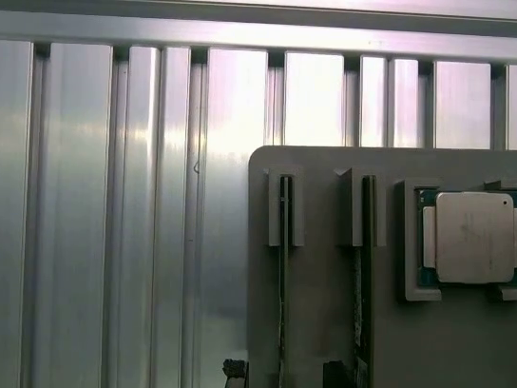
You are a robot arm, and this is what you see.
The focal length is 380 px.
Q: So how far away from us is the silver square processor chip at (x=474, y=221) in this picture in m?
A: 0.174
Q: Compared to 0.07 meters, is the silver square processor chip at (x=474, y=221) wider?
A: no
